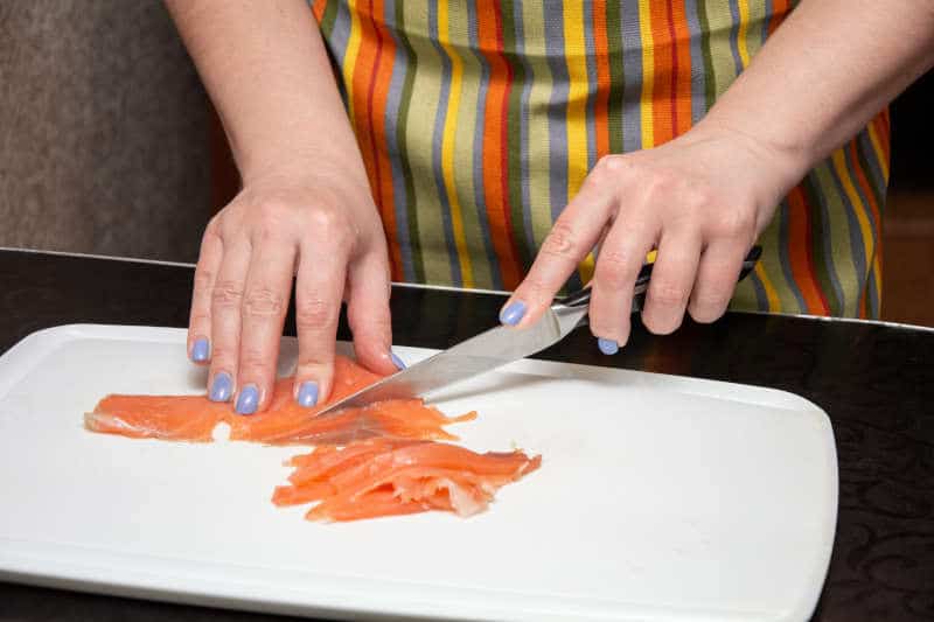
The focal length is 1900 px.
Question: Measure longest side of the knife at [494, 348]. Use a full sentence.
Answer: Along its longest axis, the knife at [494, 348] measures 27 centimetres.

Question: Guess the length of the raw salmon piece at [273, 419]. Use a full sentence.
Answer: In real life, the raw salmon piece at [273, 419] is about 22 centimetres long.

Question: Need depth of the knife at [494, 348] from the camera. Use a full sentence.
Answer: The knife at [494, 348] sits 110 centimetres from the camera.

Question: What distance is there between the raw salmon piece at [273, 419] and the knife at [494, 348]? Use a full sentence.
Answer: The 3D distance between the raw salmon piece at [273, 419] and the knife at [494, 348] comes to 14 centimetres.

